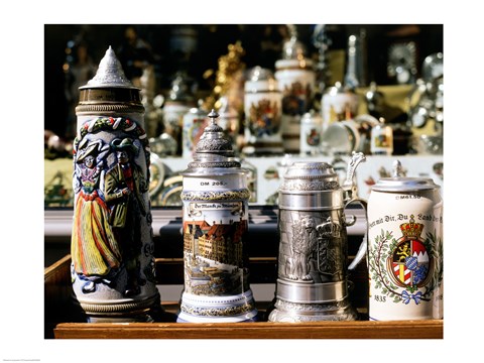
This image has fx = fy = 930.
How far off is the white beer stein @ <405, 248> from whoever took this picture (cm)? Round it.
roughly 110 cm
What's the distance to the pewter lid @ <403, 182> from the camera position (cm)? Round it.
roughly 111 cm
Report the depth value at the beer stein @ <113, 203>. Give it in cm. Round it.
roughly 112 cm
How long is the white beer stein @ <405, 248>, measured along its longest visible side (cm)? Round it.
roughly 19 cm
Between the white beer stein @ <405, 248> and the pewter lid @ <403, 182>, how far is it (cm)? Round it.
roughly 8 cm
